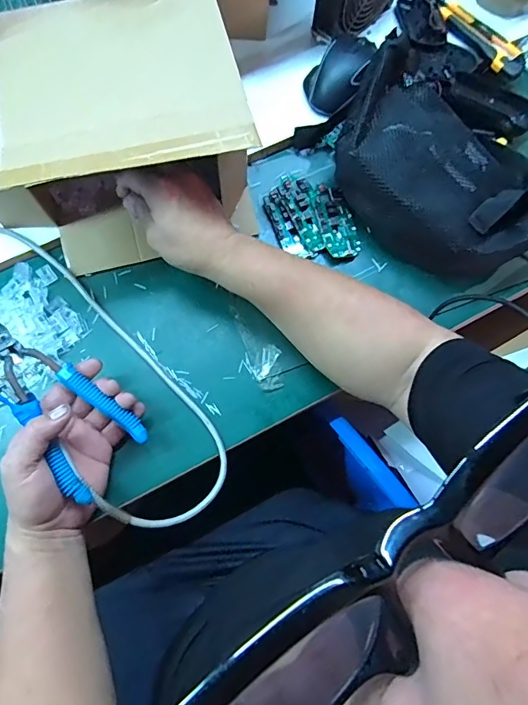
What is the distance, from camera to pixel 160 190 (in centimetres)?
41.5

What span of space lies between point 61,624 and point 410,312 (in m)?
0.409

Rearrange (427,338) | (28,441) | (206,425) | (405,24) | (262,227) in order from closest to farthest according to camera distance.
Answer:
(28,441)
(427,338)
(206,425)
(262,227)
(405,24)

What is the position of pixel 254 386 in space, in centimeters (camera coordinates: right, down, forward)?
(-1.1, 3.6, 48.5)

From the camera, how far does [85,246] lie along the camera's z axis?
505 millimetres

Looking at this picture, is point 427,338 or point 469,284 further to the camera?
point 469,284

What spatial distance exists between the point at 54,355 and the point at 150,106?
0.271 metres

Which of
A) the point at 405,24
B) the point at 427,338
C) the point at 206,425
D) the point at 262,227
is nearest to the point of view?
the point at 427,338

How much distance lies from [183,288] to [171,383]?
4.34 inches

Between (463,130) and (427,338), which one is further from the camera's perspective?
(463,130)

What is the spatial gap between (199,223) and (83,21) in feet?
0.791

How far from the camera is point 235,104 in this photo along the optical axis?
40.8cm

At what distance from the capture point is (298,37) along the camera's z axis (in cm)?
59.3

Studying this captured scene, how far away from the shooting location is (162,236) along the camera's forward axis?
423mm

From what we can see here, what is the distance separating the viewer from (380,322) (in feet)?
1.365

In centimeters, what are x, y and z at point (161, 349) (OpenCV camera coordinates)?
(-11.3, -0.3, 48.9)

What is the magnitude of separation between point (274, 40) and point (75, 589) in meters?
0.684

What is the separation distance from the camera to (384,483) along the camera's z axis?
1.701ft

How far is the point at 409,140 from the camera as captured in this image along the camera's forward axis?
19.04 inches

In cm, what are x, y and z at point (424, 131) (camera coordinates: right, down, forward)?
(17.2, -23.9, 49.2)

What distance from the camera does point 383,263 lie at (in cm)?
51.9

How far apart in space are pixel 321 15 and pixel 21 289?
1.618 ft

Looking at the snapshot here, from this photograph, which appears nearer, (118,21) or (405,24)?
(118,21)
